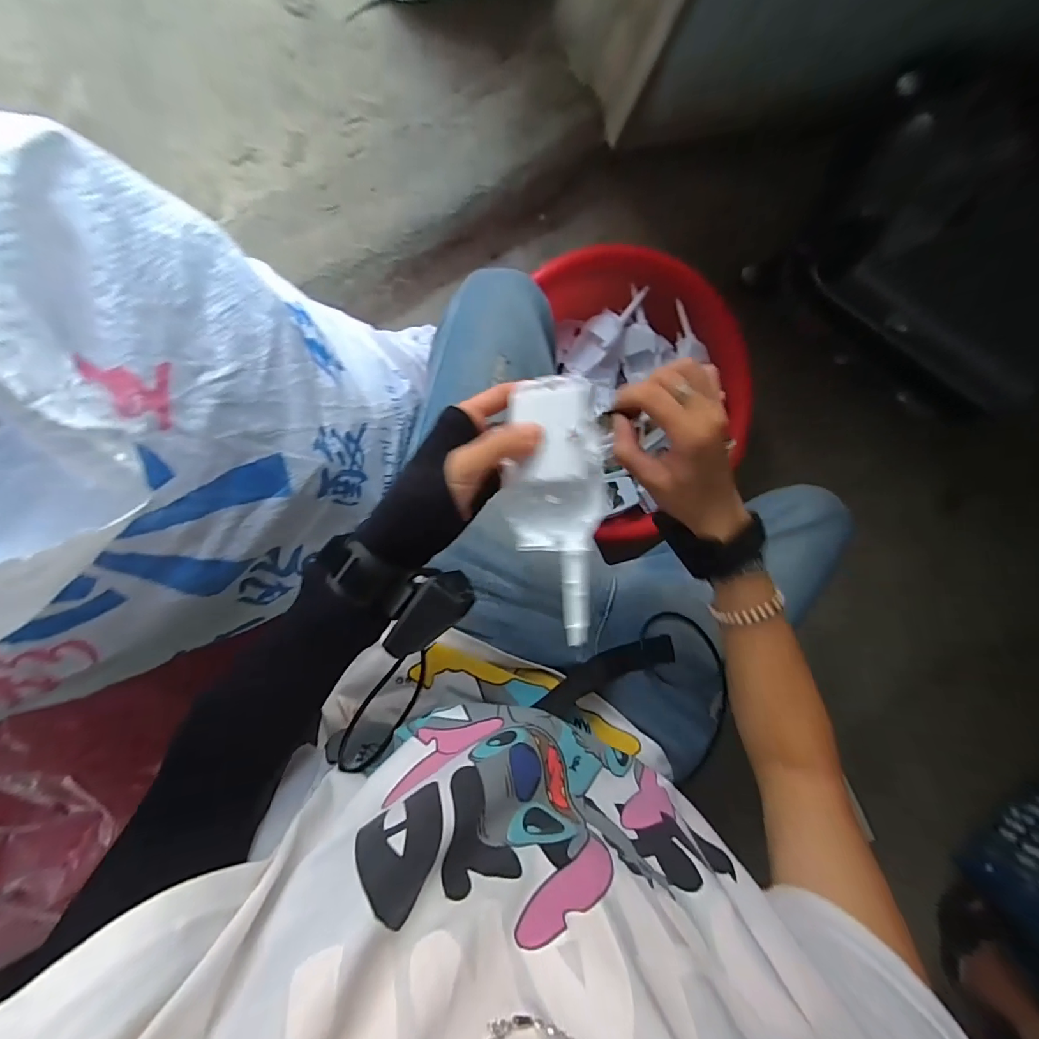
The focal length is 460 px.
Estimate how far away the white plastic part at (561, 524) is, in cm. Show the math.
Edge pixels: (571, 376), (571, 647)
Actual size ≈ 17.7 cm
Size in pixels = 647 - 376 = 271 px
Distance from the camera = focal length · actual size / size in pixels = 460 · 17.7 / 271 = 30.0 cm
